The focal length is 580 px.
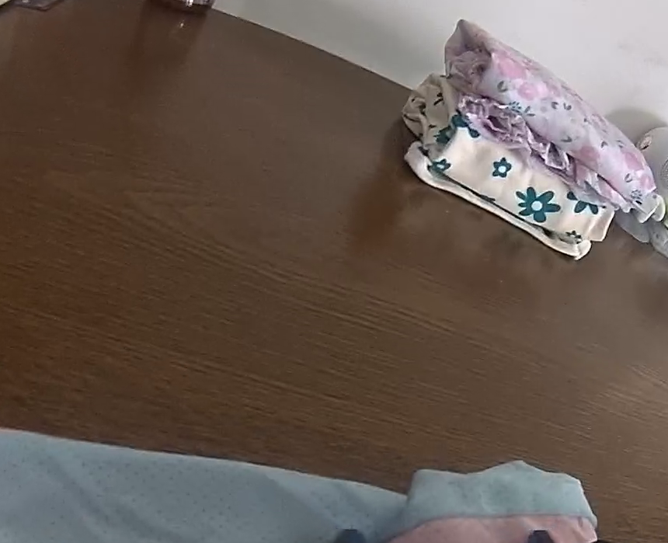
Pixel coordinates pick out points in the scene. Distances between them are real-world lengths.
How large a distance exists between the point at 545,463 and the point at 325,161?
0.223m

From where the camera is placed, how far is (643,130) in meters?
0.597

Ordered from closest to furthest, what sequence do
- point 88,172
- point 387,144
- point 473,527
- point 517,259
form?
point 473,527 → point 88,172 → point 517,259 → point 387,144

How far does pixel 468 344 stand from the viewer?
0.280 m

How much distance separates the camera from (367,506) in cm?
16.6

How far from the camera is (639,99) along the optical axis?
1.889ft

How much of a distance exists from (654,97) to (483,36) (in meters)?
0.309

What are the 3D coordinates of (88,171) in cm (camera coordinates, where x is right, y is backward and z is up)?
(-11.7, -25.6, 5.2)

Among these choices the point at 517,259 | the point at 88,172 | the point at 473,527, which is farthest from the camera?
the point at 517,259

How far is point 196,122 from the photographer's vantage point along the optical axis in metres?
0.332

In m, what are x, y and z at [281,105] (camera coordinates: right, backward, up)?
(-0.040, -0.400, 0.119)

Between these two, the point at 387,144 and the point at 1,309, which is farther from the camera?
the point at 387,144

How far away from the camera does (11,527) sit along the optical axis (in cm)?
12.2

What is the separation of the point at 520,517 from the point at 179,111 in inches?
11.44

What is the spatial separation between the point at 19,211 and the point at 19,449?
4.61 inches

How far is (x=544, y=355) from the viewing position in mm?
306

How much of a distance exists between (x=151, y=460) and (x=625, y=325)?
0.362 metres

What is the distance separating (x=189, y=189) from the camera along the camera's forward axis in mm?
279

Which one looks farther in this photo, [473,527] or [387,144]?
[387,144]

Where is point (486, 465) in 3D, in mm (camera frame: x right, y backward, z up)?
(62, -220, -79)

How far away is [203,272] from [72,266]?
2.17 inches

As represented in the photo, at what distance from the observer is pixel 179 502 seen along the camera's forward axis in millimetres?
148

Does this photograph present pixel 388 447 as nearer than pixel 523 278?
Yes
